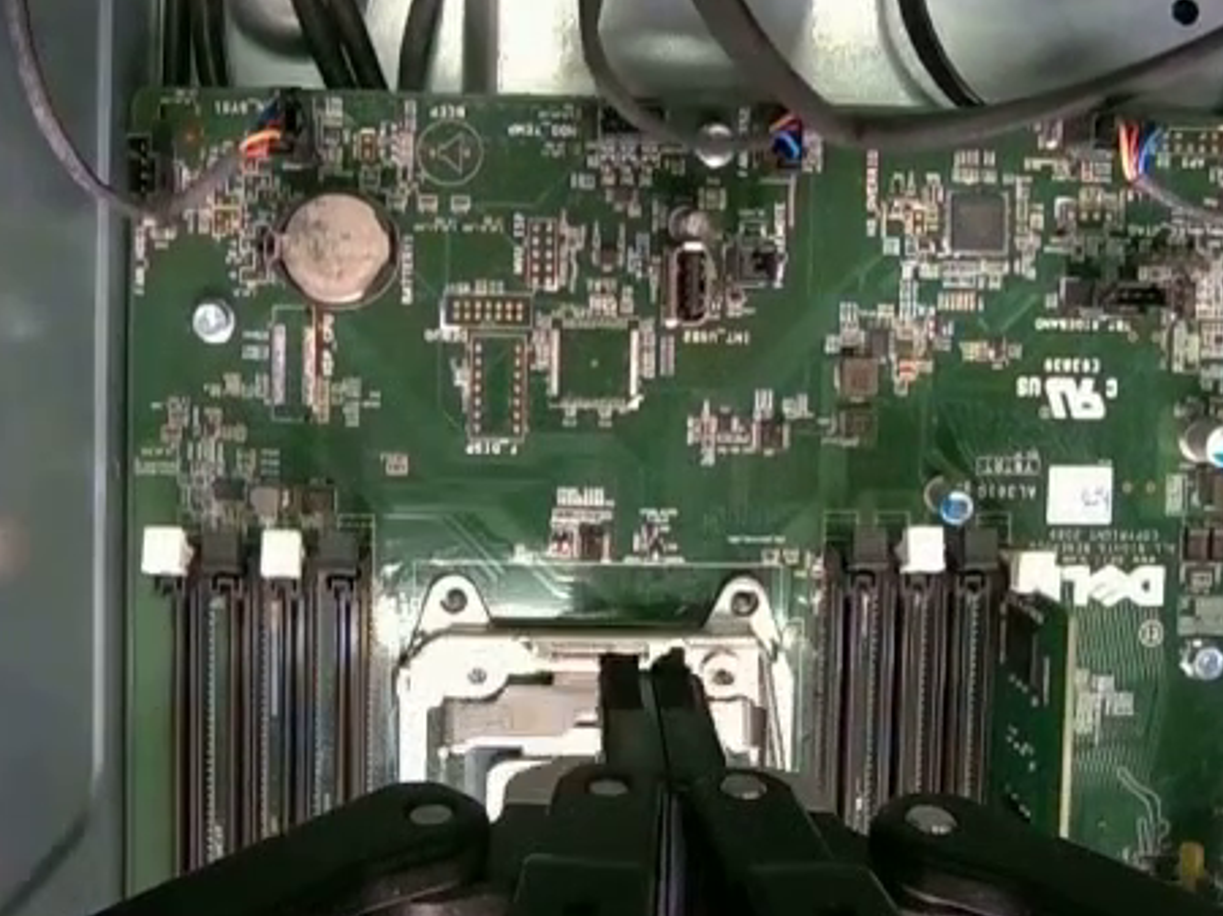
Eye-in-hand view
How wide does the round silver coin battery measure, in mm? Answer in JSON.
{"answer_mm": 23}

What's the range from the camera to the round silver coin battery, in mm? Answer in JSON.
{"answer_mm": 201}

